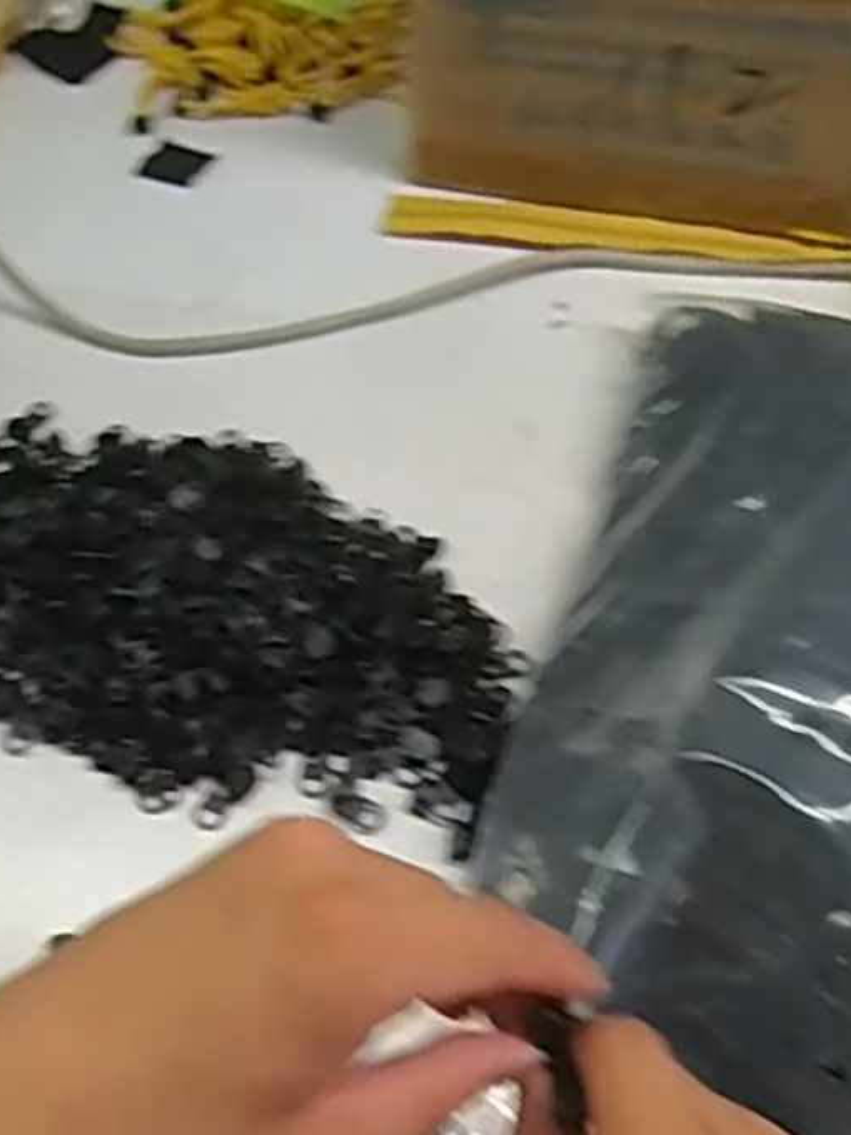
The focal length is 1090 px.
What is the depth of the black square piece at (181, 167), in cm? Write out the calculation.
Opposite edges: (136, 174), (216, 157)
Actual span ≈ 4.5 cm
Span in the image = √((216 - 136)² + (174 - 157)²) = 82 px
Depth = focal length × actual span / span in the image = 1090 × 4.5 / 82 = 59.8 cm
